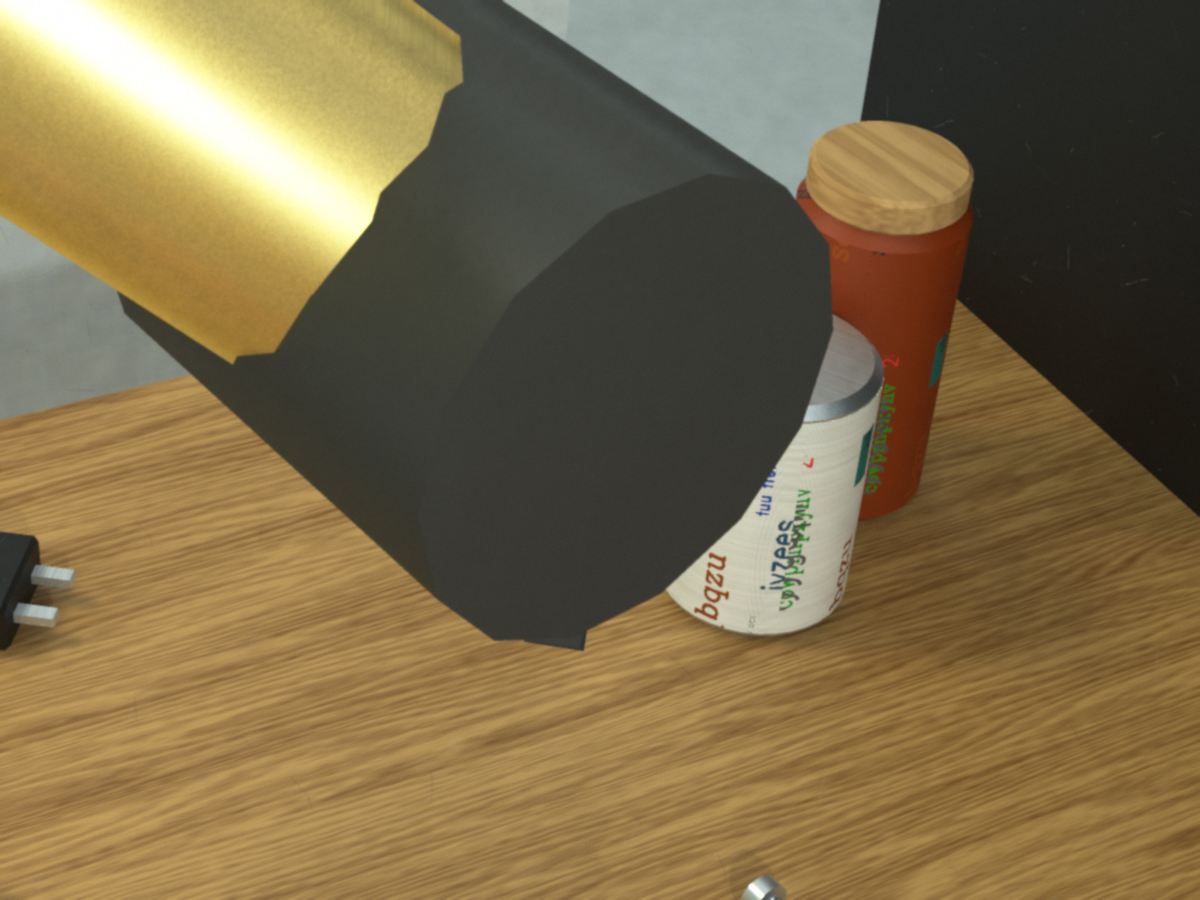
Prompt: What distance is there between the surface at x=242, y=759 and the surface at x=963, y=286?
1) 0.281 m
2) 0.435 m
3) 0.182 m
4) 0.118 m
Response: 2

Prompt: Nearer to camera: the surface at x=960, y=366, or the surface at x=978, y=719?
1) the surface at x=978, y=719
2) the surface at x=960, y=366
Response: 1

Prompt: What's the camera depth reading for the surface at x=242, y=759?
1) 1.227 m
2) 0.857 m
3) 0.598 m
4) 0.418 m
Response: 2

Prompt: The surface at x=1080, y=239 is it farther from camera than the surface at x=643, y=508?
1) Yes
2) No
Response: 1

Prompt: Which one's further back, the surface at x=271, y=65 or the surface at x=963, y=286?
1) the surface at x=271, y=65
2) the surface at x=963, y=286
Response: 2

